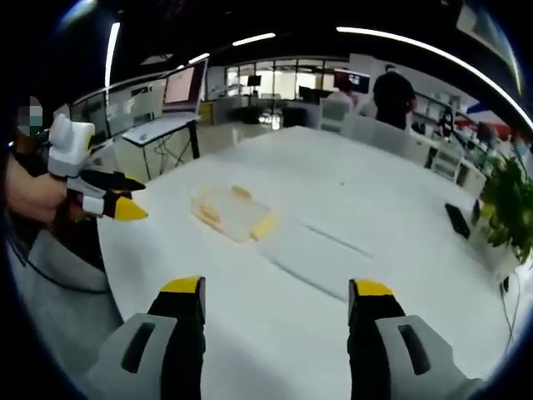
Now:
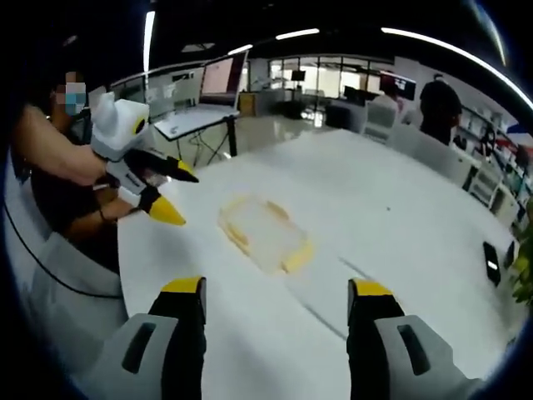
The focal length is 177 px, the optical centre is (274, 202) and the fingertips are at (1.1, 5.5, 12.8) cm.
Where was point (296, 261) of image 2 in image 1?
[264, 230]
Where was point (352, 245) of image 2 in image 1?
[315, 214]
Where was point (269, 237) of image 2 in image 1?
[237, 215]
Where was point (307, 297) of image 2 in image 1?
[278, 257]
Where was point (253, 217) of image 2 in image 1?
[221, 202]
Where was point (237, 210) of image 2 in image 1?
[207, 197]
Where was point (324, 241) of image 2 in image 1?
[287, 213]
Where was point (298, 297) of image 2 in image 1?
[269, 257]
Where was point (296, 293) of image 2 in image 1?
[267, 255]
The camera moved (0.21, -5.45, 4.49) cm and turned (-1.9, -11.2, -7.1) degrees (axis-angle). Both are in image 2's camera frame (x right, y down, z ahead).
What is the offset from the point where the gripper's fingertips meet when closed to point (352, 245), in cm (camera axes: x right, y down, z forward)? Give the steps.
Same point in image 1: (315, 214)
Lens distortion: too large to triangulate
Estimated depth ≈ 30.0 cm
Right of the camera ≈ 14.6 cm
Down from the camera ≈ 7.9 cm
From the fingertips = (right, down, depth) − fingertips = (14.6, 7.9, 30.0) − (1.1, 5.5, 12.8) = (13.5, 2.4, 17.2) cm
Between the fingers? no
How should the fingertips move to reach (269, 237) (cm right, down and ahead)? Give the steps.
Same point in image 1: (237, 215)
Lens distortion: small
Without the rotation = (237, 215) rotated by (1.9, 11.2, 7.1) degrees = (271, 206)
Disparity in y = 206 − 237 = -31 px
Pixels from centre = 206 − 202 = 4 px
Depth = (focal length × move down − pixels from centre × move ahead) ÷ disparity = (177 × (-5.45) − 4 × 4.49) ÷ (-31) = (-964.65 − 17.96) ÷ (-31) = -982.61 ÷ (-31) = 31.7 cm
Right of the camera = (x − centre x) × depth ÷ focal length = (269 − 274) × 31.7 ÷ 177 = -0.9 cm
Down from the camera = (y − centre y) × depth ÷ focal length = (237 − 202) × 31.7 ÷ 177 = 6.3 cm
From the fingertips = (right, down, depth) − fingertips = (-0.9, 6.3, 31.7) − (1.1, 5.5, 12.8) = (-2.0, 0.8, 18.9) cm
Between the fingers? no
